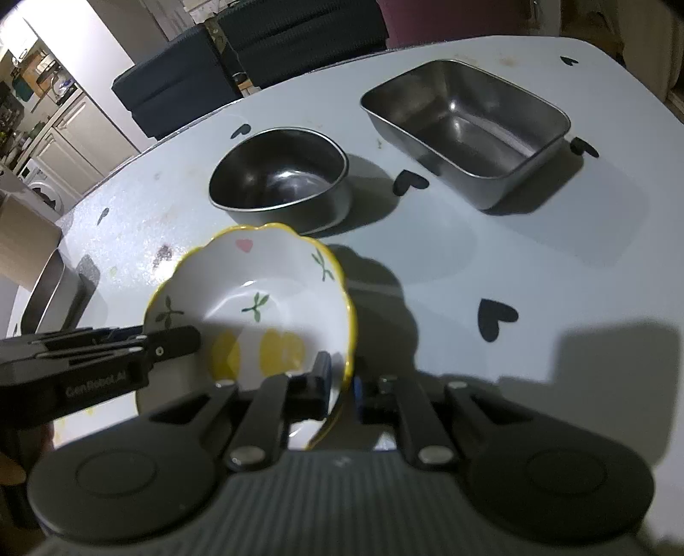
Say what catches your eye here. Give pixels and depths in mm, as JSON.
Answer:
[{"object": "rectangular steel tray", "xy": [466, 124], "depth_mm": 225}, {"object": "round steel bowl", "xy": [278, 180], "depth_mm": 247}]

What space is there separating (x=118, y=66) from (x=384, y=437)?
6.982ft

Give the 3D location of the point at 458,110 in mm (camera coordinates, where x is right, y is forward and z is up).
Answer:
(100, 228, 156)

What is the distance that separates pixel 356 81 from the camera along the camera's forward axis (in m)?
0.310

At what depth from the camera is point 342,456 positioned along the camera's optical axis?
5.7 cm

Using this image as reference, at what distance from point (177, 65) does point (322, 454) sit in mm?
872

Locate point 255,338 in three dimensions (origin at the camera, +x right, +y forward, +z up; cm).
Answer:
(-5.3, 19.1, -2.8)

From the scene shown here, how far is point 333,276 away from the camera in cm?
15.8

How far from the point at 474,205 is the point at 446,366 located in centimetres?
10.3

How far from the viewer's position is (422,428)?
67 mm

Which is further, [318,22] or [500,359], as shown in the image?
[318,22]

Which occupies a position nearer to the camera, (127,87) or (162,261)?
(162,261)

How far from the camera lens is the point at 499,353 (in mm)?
156

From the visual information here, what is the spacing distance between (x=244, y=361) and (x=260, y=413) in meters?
0.122

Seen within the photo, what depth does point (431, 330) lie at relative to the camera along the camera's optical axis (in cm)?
17.4

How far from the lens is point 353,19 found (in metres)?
0.562

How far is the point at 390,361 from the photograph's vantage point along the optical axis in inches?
6.83

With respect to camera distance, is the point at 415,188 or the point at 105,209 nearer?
the point at 415,188
